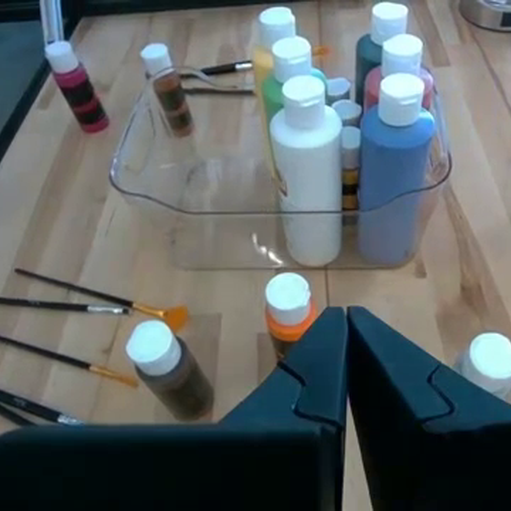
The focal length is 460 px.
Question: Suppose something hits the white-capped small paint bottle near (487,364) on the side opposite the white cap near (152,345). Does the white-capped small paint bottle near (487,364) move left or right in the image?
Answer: Left.

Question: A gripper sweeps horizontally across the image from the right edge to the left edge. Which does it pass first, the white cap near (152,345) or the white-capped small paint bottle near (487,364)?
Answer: The white-capped small paint bottle.

